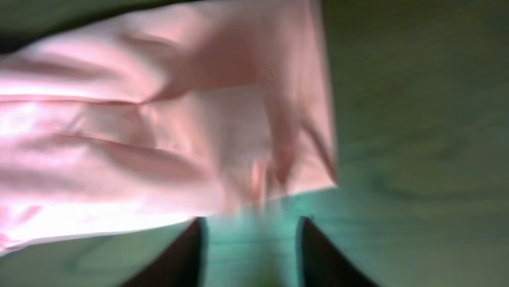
jaws-to-pink cloth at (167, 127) translation: 0.064 metres left, 0.001 metres up and 0.107 metres forward
